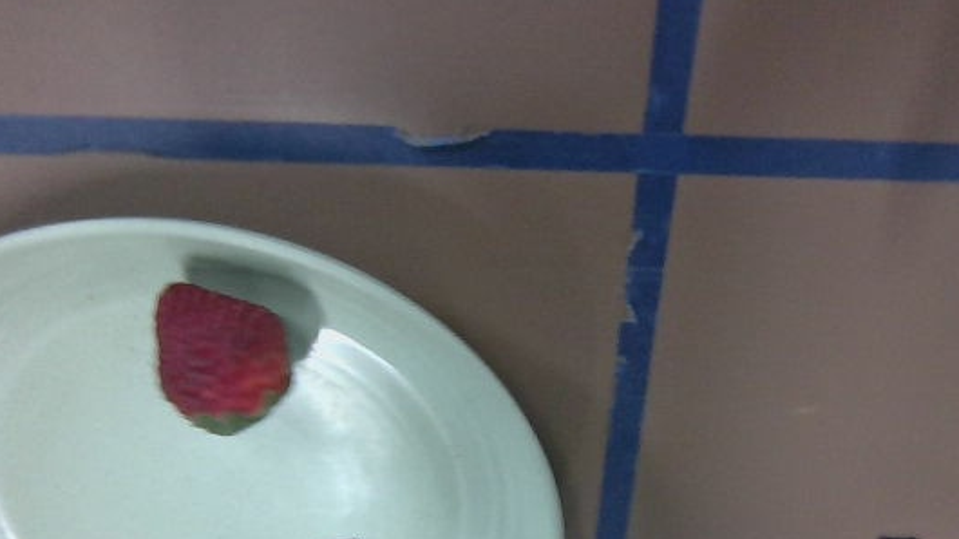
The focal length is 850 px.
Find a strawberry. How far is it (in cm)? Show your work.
Position in the image: (223, 359)
Endpoints: (158, 344), (289, 385)
Apparent size = √((289 - 158)² + (385 - 344)²) = 137 px
Real size ≈ 3.1 cm
Depth = focal length · real size / apparent size = 850 · 3.1 / 137 = 19.2 cm
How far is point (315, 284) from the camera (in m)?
0.201
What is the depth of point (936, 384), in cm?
23.6
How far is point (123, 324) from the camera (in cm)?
21.5
